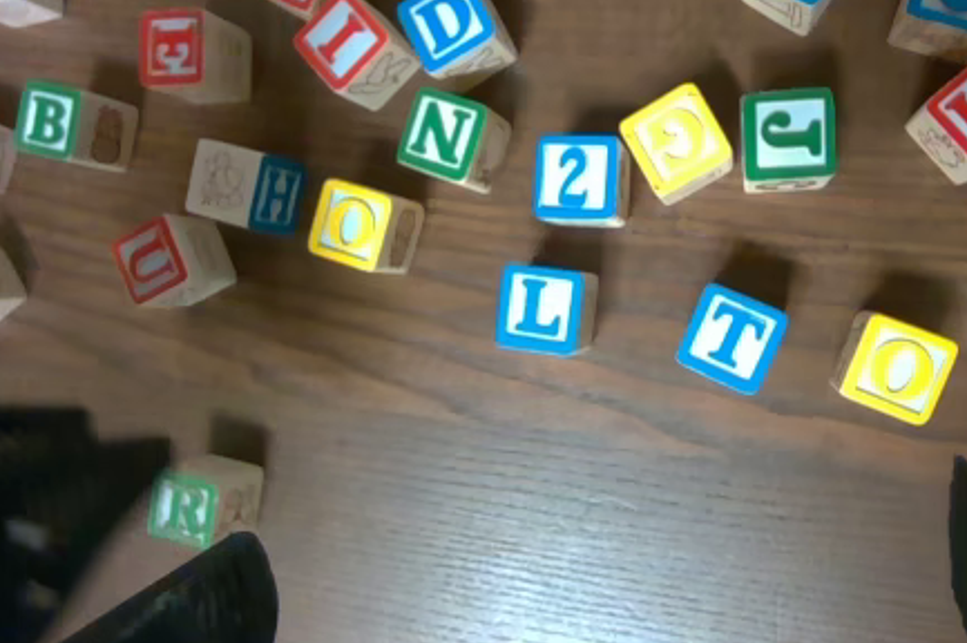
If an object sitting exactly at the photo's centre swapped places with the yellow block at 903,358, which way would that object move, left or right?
right

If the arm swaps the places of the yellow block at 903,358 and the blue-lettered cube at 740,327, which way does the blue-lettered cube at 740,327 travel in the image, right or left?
right

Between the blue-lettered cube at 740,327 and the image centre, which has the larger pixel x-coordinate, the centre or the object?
the object

